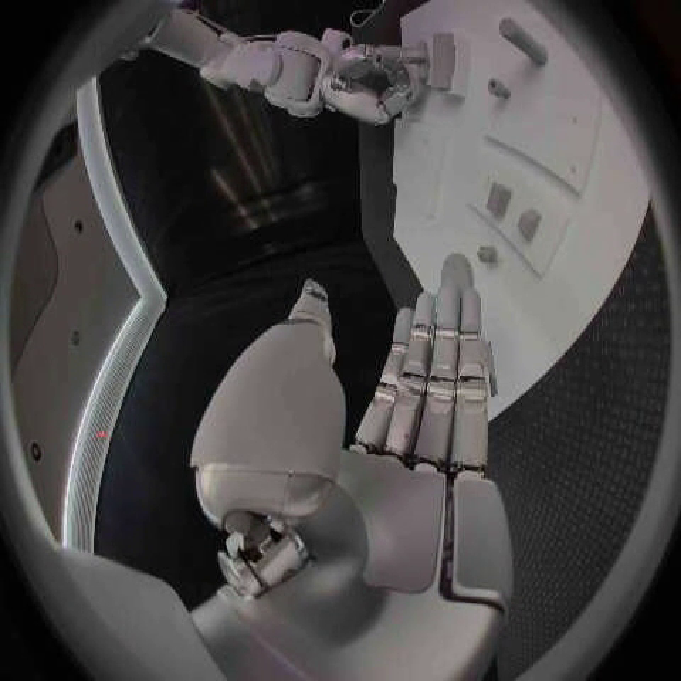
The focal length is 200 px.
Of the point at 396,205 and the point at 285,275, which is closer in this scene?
the point at 396,205

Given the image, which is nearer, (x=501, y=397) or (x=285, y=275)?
(x=501, y=397)

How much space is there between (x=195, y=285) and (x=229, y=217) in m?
0.66

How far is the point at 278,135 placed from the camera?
808 millimetres

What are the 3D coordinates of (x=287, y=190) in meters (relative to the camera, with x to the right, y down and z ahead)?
(-0.347, -0.768, 1.064)

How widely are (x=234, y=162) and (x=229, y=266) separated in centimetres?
67.4

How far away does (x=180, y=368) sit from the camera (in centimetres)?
97.2

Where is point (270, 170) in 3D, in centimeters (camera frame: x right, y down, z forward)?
(-43.3, -82.5, 95.1)

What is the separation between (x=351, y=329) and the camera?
3.376 ft

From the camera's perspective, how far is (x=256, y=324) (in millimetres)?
1097

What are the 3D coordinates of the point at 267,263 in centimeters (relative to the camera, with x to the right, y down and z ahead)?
(-58.6, -49.2, 140.9)

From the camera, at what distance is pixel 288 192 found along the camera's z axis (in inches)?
42.18

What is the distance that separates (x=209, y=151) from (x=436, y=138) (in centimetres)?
124.2

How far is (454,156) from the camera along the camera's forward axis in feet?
0.60

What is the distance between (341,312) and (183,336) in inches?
44.53

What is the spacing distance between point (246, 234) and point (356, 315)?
934 millimetres

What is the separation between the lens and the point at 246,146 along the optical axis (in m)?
0.81

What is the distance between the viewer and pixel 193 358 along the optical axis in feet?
3.29

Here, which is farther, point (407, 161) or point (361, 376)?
point (361, 376)

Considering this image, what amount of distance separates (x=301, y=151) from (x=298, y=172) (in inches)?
4.41

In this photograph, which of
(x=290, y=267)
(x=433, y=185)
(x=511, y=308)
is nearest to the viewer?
(x=511, y=308)

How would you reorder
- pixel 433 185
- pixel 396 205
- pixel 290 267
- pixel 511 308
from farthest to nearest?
pixel 290 267 > pixel 396 205 > pixel 433 185 > pixel 511 308

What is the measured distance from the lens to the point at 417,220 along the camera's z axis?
315 mm
